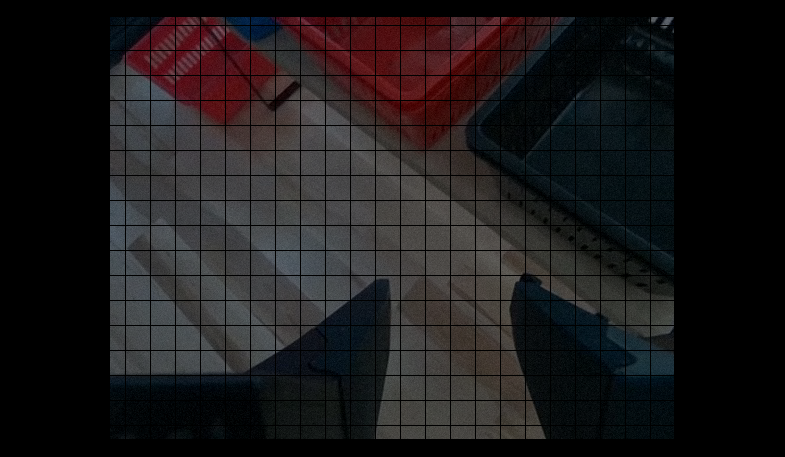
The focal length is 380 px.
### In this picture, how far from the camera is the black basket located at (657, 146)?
about 7.1 in

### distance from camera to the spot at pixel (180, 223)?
about 15.7 in

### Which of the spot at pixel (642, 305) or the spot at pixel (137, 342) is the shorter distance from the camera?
the spot at pixel (642, 305)

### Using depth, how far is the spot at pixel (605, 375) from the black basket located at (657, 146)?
about 6.7 in

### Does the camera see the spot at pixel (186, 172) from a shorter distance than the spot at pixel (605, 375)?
nope

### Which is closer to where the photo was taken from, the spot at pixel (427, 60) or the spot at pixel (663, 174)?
the spot at pixel (663, 174)

